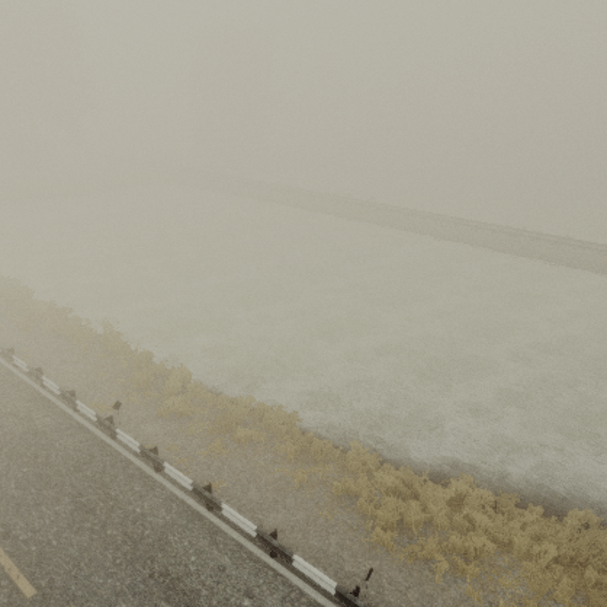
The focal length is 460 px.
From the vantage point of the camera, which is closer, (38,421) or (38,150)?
(38,421)

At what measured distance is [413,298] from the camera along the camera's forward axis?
2626 centimetres

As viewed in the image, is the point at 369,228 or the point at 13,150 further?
the point at 13,150

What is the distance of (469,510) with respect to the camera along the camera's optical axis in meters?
11.3

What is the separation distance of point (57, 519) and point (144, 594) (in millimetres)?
3038

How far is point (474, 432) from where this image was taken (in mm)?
15237

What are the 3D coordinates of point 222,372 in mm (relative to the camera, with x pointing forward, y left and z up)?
(17695, 3134, -2701)

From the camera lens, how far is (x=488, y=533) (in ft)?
36.2

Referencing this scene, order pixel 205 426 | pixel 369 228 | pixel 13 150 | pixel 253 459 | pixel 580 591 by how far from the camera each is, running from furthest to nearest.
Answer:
1. pixel 13 150
2. pixel 369 228
3. pixel 205 426
4. pixel 253 459
5. pixel 580 591

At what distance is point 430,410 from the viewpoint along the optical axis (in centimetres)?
1626

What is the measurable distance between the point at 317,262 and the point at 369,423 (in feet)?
58.0

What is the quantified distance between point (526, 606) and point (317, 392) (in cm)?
900

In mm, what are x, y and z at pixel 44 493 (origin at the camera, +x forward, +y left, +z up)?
(10906, 6375, -4668)

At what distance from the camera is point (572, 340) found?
22093 millimetres

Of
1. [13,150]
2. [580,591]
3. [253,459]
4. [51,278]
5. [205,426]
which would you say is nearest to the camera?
[580,591]

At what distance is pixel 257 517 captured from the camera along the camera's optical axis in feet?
36.0

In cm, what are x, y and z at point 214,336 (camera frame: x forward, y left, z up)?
(2066, 404, -151)

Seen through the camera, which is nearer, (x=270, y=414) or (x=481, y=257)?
(x=270, y=414)
